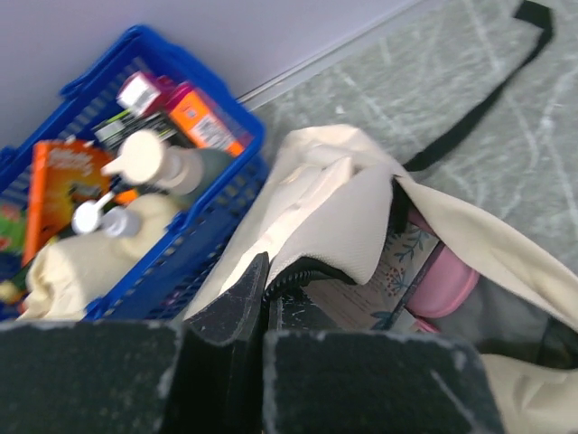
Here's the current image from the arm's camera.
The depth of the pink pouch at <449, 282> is 34.2 cm.
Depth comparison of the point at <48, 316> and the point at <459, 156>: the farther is the point at <459, 156>.
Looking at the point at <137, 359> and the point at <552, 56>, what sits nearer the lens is the point at <137, 359>.
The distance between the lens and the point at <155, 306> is 47.3 cm.
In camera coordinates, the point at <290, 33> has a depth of 58.5 cm.
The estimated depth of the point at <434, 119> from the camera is 53.4 cm.
